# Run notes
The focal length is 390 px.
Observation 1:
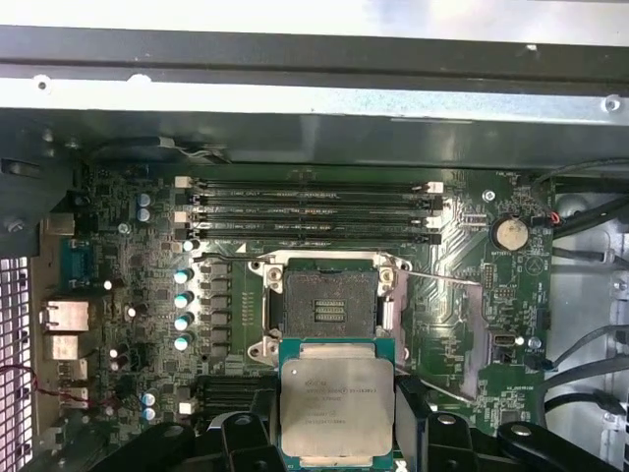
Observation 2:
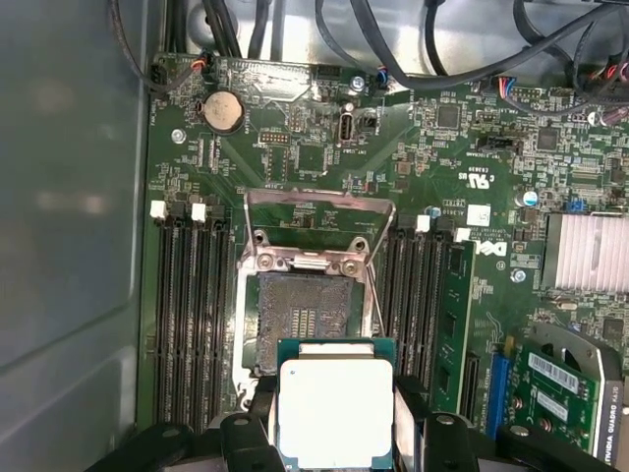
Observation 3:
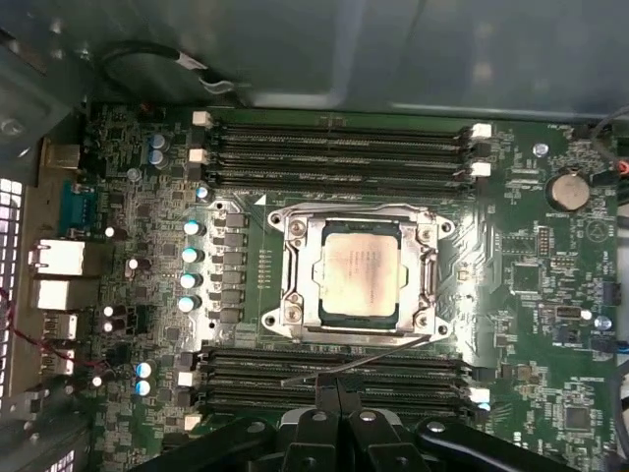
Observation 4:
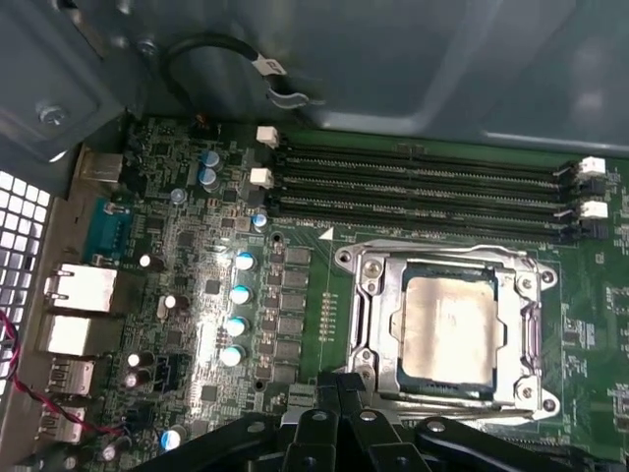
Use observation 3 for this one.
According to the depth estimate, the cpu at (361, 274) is 0.208 m from the camera.
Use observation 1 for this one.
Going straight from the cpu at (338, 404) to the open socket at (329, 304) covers 0.101 m.
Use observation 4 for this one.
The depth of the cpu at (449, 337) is 0.168 m.
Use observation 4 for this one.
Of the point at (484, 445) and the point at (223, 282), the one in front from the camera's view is the point at (484, 445).
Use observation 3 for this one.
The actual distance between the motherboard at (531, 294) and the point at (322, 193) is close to 0.129 m.
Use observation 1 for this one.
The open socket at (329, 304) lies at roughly 0.246 m from the camera.
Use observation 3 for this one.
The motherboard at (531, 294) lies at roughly 0.215 m from the camera.
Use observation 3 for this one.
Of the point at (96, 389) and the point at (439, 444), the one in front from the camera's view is the point at (439, 444).
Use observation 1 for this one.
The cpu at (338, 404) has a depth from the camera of 0.148 m.
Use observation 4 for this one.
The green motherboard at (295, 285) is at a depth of 0.174 m.
